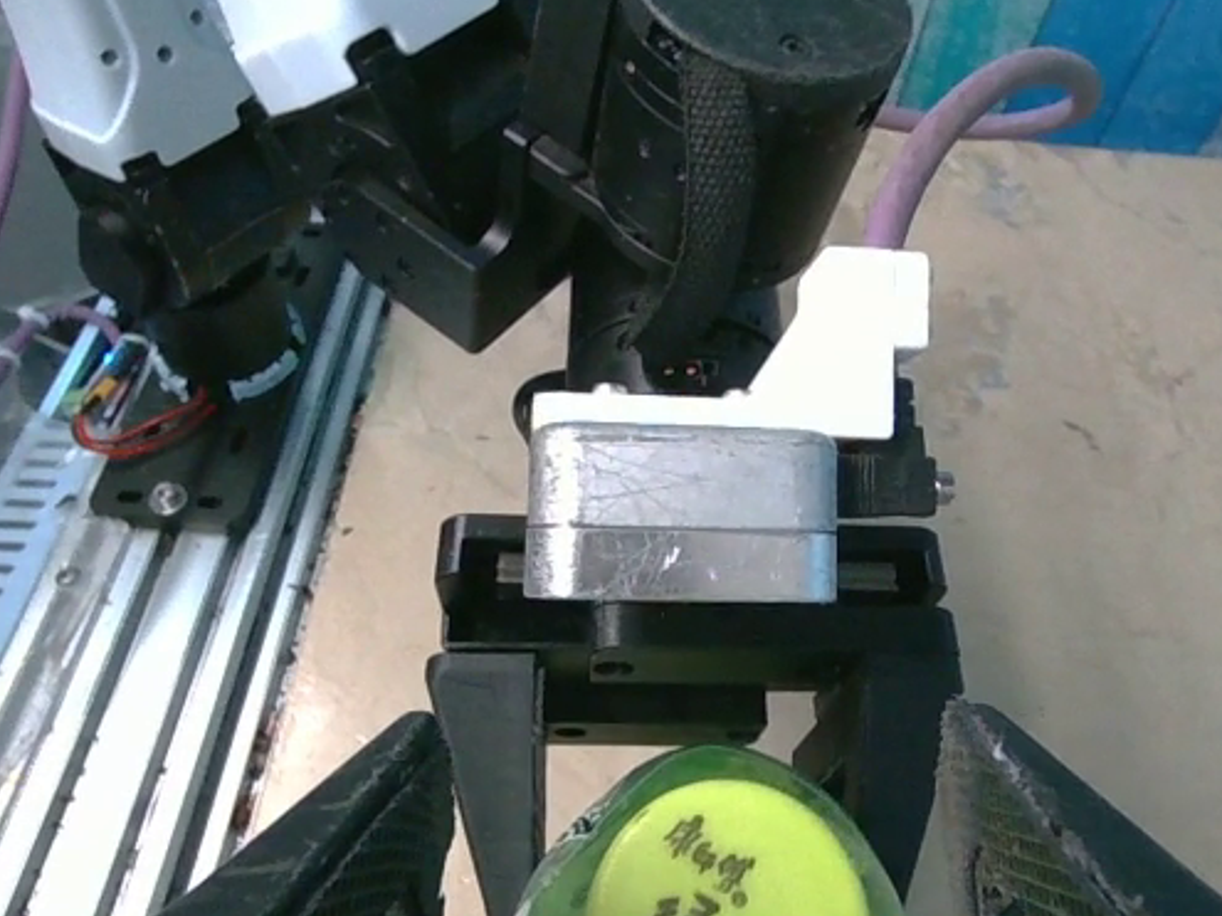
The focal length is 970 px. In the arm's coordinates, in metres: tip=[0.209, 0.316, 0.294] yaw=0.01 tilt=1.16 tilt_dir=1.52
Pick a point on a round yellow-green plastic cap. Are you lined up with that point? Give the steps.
Round yellow-green plastic cap: at (727, 904)
Spot straight below the gripper: (685, 790)
Offset right in the image ≈ 0.004 m
Offset up in the image ≈ -0.011 m
Image right, in the arm's axes = (cos(yaw), sin(yaw)) = (cos(0.01), sin(0.01)) = (1.000, 0.010)
Image up, in the arm's axes = (-sin(yaw), cos(yaw)) = (-0.010, 1.000)
Move = offset right × image right + offset up × image up = 0.004 × (1.000, 0.010) + (-0.011) × (-0.010, 1.000) = (0.004, -0.011) m
Goal = tip + move = (0.209, 0.316) + (0.004, -0.011) = (0.213, 0.305) m
Length of the move = √(0.004² + (-0.011)²) = 0.012 m
Lined up (within 0.02 m)? 0.012 < 0.02, so yes
